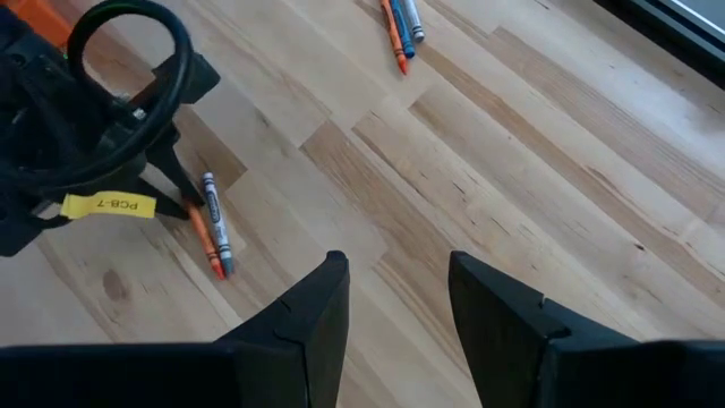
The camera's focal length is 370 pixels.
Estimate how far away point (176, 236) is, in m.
0.318
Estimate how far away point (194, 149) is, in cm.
33.2
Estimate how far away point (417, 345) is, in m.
0.282
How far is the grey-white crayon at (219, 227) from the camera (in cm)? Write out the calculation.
Real size ~ 8.9 cm
Edge pixels: (206, 174), (230, 273)
Apparent size = sqrt((230 - 206)**2 + (273 - 174)**2) = 102 px
Depth = focal length * real size / apparent size = 370 * 8.9 / 102 = 32.3 cm
